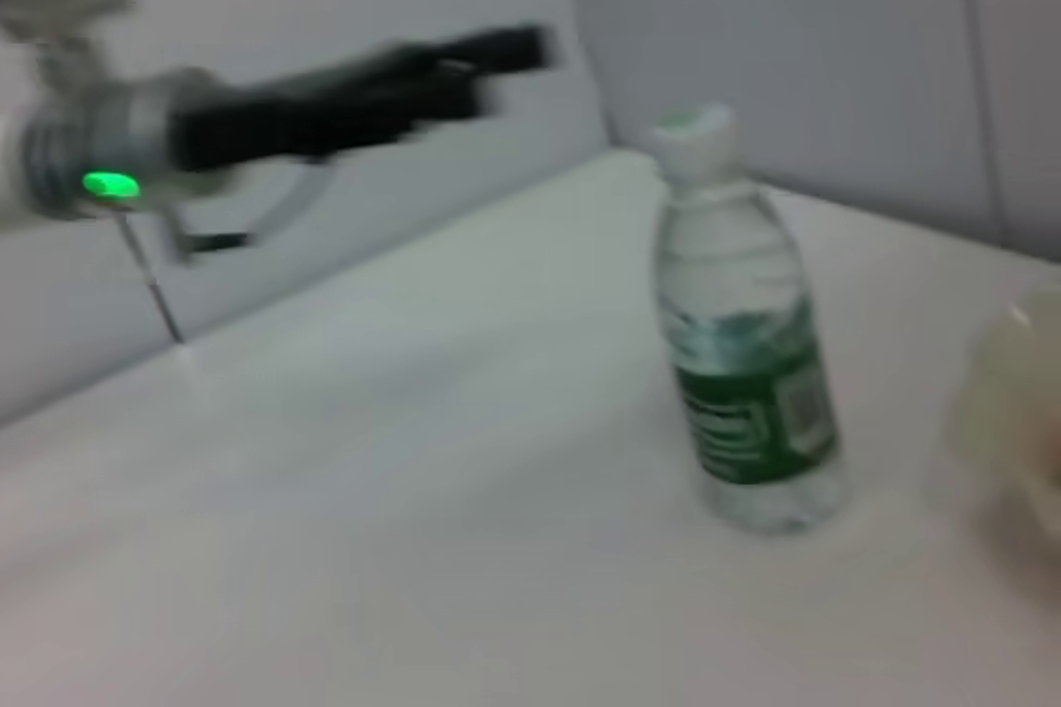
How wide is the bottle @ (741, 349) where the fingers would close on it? Somewhere near 0.057 m.
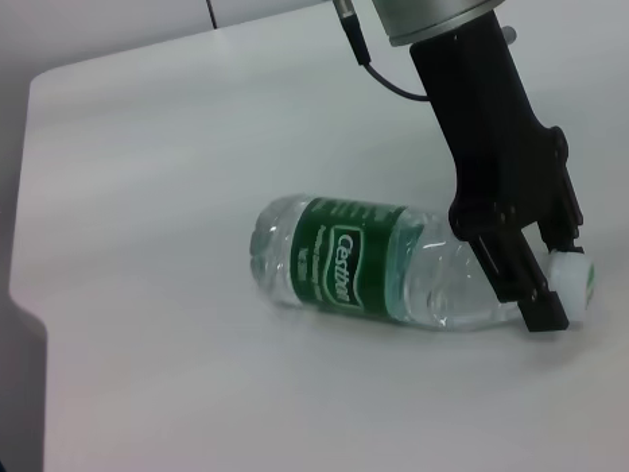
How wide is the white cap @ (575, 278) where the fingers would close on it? Somewhere near 0.021 m.
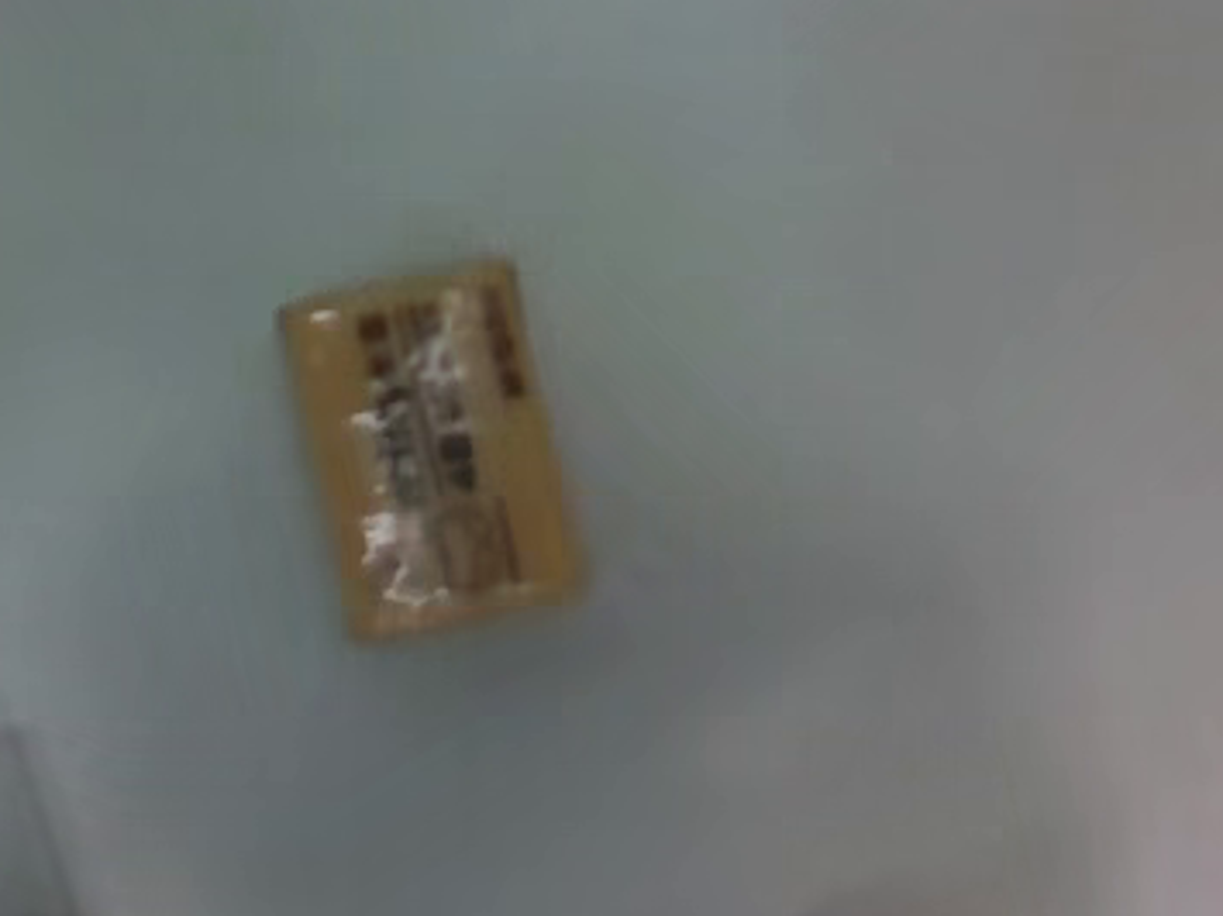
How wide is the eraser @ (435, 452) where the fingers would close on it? Somewhere near 0.021 m.
